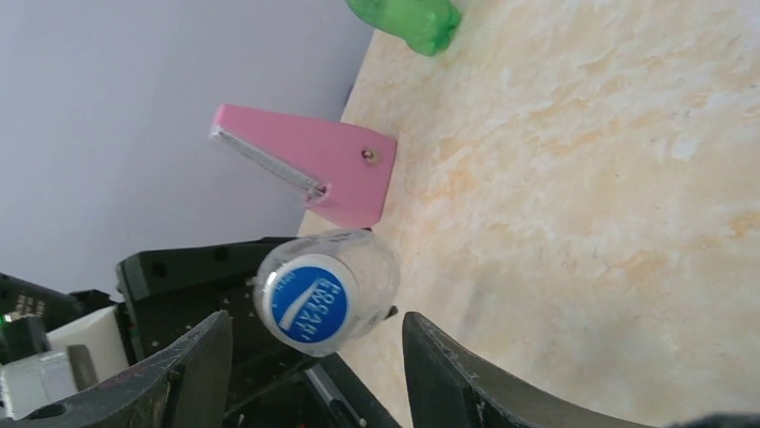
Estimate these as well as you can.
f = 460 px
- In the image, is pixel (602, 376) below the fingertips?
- Yes.
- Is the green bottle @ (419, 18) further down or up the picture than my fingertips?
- Up.
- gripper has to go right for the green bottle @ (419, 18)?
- Yes.
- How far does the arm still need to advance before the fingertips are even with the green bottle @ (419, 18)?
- Approximately 0.419 m.
